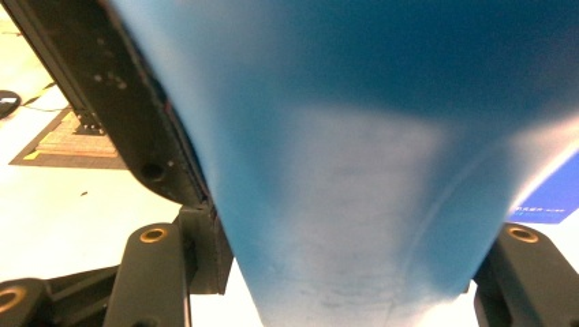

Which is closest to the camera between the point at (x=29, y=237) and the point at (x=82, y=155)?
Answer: the point at (x=29, y=237)
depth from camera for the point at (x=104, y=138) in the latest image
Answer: ~1.50 metres
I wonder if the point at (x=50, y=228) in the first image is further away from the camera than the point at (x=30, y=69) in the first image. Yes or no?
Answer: no
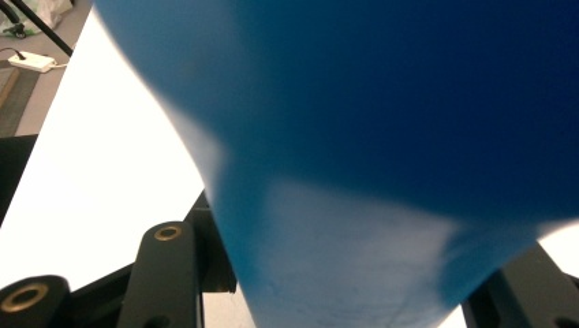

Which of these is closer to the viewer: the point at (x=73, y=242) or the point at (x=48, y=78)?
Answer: the point at (x=73, y=242)
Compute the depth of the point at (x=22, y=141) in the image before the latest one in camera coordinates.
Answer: ~1.52 metres
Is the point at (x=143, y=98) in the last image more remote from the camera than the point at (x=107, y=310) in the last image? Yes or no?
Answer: yes
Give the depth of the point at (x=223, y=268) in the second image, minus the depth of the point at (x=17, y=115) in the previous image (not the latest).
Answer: -1.60 metres
